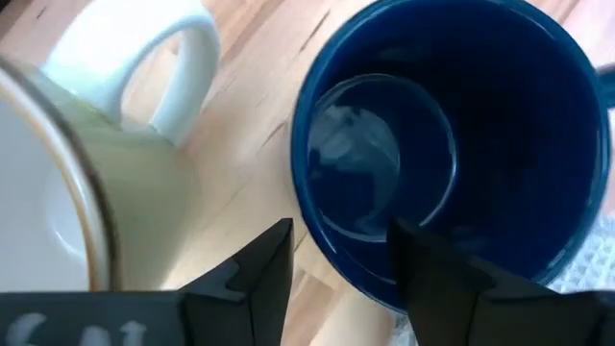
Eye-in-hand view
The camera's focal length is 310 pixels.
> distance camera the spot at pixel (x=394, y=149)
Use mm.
162
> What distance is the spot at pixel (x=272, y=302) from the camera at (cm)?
7.3
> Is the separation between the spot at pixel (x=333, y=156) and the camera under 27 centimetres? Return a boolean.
True
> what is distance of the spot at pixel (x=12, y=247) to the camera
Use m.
0.147
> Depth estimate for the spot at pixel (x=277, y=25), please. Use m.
0.162
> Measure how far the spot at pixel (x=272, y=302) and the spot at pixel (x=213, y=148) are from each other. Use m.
0.105
